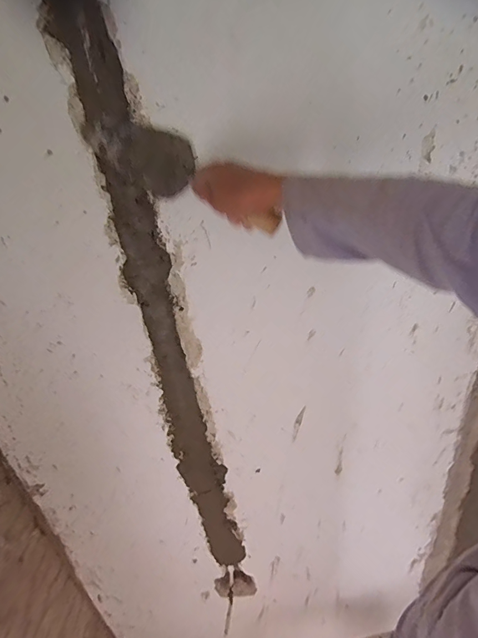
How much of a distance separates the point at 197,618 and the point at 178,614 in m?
0.069

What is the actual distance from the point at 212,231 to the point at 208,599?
1.131 meters

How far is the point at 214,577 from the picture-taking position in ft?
3.508

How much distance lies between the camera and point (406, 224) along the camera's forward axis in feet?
1.172

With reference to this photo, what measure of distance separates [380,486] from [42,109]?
1006 mm

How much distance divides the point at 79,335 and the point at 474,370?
30.01 inches

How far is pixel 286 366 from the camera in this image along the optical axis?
0.722 meters

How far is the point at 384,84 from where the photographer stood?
0.497 m

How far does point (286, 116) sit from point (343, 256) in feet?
0.751

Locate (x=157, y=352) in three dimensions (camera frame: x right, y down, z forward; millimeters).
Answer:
(-152, 62, 696)

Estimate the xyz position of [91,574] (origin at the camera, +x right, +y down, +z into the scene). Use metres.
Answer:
(-0.416, 0.718, 1.052)

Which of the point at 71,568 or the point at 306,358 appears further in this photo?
the point at 71,568

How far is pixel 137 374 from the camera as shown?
2.349 ft

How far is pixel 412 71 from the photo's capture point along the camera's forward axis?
487 millimetres

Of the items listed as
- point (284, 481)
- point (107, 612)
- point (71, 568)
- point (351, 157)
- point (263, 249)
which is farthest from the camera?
point (107, 612)

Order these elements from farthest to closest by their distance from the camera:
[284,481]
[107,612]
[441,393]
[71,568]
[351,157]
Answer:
1. [107,612]
2. [71,568]
3. [284,481]
4. [441,393]
5. [351,157]

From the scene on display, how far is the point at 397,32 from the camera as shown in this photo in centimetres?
46.2

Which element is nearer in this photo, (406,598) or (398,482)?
(398,482)

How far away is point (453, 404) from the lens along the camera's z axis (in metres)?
0.792

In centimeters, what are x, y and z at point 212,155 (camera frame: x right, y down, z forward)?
(-3.7, -23.0, 52.8)

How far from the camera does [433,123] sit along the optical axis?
51.9cm

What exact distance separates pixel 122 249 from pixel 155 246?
0.175ft
